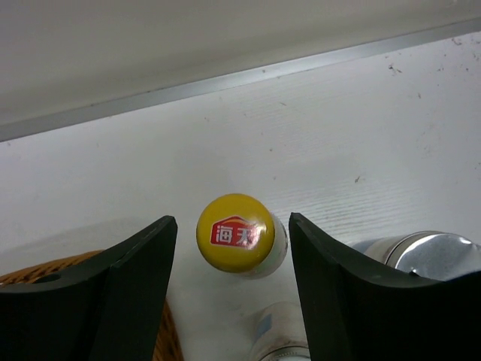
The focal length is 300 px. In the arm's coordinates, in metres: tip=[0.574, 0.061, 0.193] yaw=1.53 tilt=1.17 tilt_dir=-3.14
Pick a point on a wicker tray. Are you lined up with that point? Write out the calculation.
Wicker tray: pixel (167, 346)
Spot straight below the gripper: (231, 221)
Gap right in the image: about -0.077 m
Gap up in the image: about -0.087 m
Image right, in the arm's axes = (cos(yaw), sin(yaw)) = (cos(1.53), sin(1.53)) = (0.041, 0.999)
Image up, in the arm's axes = (-sin(yaw), cos(yaw)) = (-0.999, 0.041)
Move = gap right * image right + gap up * image up = -0.077 * (0.041, 0.999) + (-0.087) * (-0.999, 0.041) = (0.084, -0.080) m
Goal = tip + move = (0.574, 0.061) + (0.084, -0.080) = (0.658, -0.019) m
Distance to move = sqrt(0.084^2 + (-0.080)^2) = 0.116 m
Lined up (within 0.02 m)? 0.116 >= 0.02, so no
